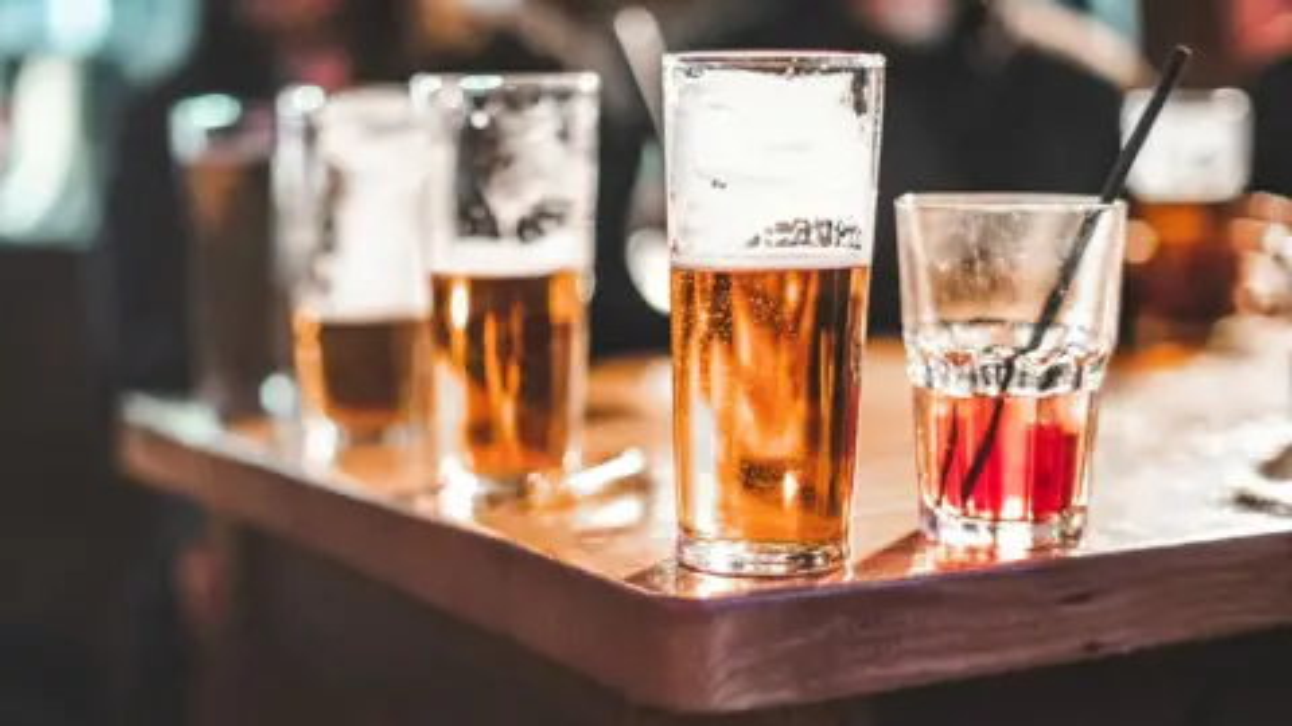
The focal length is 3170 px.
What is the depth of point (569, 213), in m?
1.116
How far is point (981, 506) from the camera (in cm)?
98.1
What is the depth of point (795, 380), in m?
0.943
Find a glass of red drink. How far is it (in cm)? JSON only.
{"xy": [1008, 358], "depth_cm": 99.2}
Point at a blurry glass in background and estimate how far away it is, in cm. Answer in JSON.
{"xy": [518, 278], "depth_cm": 110.7}
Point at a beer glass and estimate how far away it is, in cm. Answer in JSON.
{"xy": [768, 297], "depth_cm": 93.8}
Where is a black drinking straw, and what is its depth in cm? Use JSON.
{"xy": [1067, 272], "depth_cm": 99.3}
